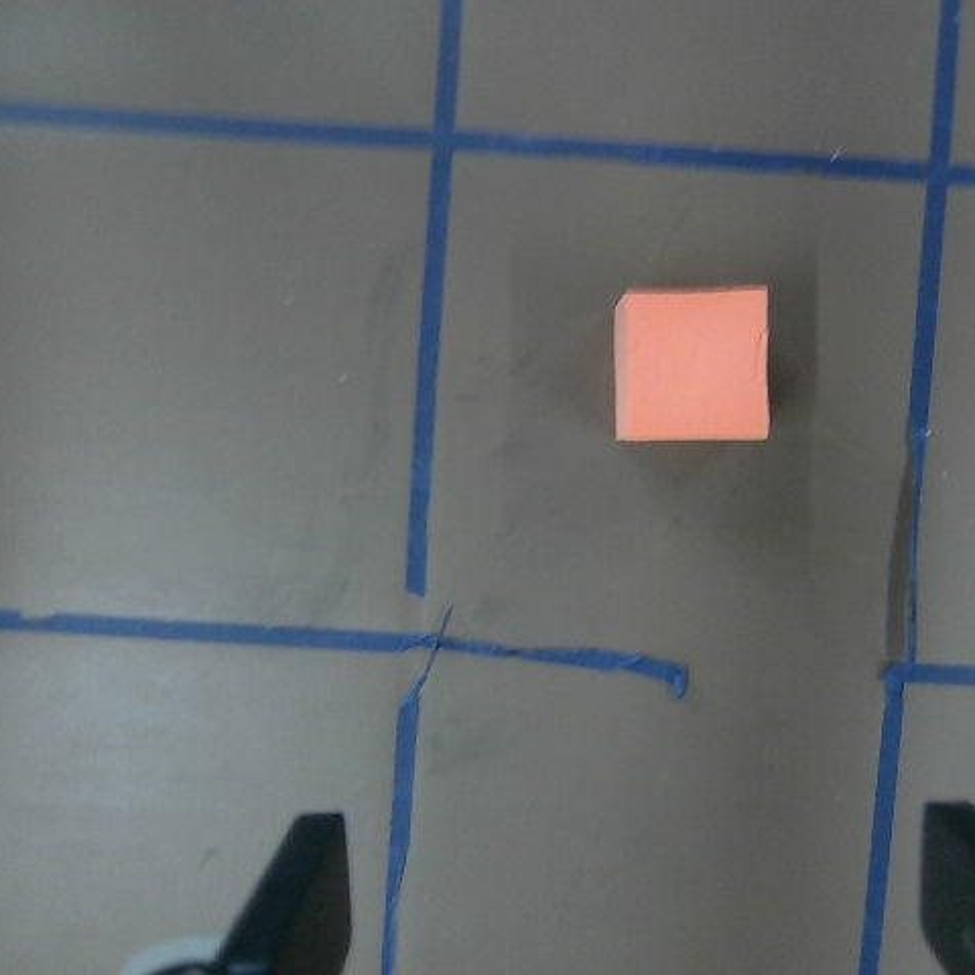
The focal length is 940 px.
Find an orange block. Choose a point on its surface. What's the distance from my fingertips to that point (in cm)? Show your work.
Where the fingertips would meet: pixel (629, 829), depth ≈ 16.0 cm
Orange block: pixel (691, 350), depth ≈ 39.4 cm
Forward = object depth - fingertip depth = 39.4 - 16.0 = 23.4 cm
Right of the fingertips ≈ 4.4 cm
Down from the fingertips ≈ -11.6 cm
Distance = sqrt(forward^2 + right^2 + down^2) = sqrt(23.4^2 + 4.4^2 + (-11.6)^2) = 26.5 cm
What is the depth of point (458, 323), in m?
0.45
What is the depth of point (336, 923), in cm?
13.8
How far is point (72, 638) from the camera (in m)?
0.46
